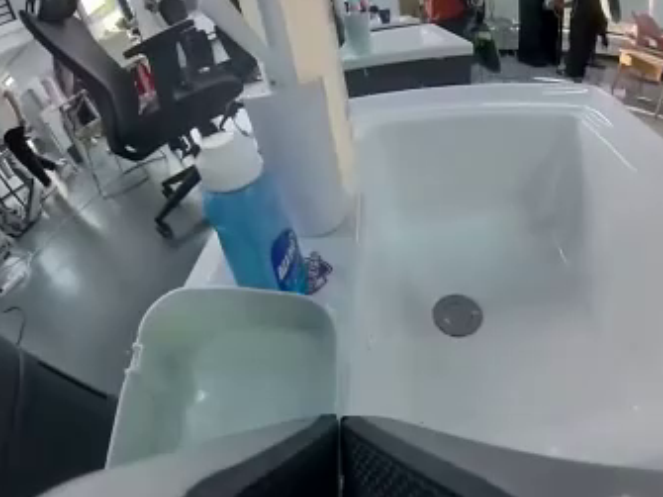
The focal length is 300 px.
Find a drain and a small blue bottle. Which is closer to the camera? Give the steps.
Drain: at (458, 315), depth ≈ 33.6 cm
Small blue bottle: at (242, 202), depth ≈ 12.5 cm
Depths: 12.5 < 33.6
Answer: small blue bottle
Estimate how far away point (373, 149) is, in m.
0.367
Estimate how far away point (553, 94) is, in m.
0.323
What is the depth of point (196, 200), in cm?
137.6
